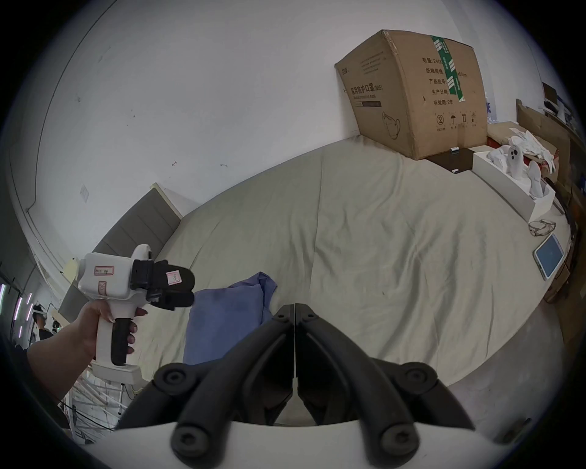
<question>If you measured straight from pixel (159, 195) to pixel (374, 252) with a ruler, what would you get in inches?</question>
<answer>roughly 57.4 in</answer>
<question>Can you estimate how far pixel (223, 122) is from pixel (380, 179) in inches?</question>
<answer>roughly 38.2 in</answer>
<question>Need the farther of pixel (270, 119) and pixel (159, 195) from the camera.</question>
<answer>pixel (159, 195)</answer>
<question>depth of pixel (374, 252)
I need it in inches.</question>
<answer>roughly 12.7 in</answer>
<question>What's the range from the camera to pixel (177, 132) in inches?</question>
<answer>roughly 34.2 in</answer>
<question>Tell me the distance from the camera to pixel (369, 268). I need it in inches.</question>
<answer>roughly 12.0 in</answer>
<question>I'd like to know which is nearer the camera: pixel (223, 122) or pixel (380, 179).</question>
<answer>pixel (380, 179)</answer>
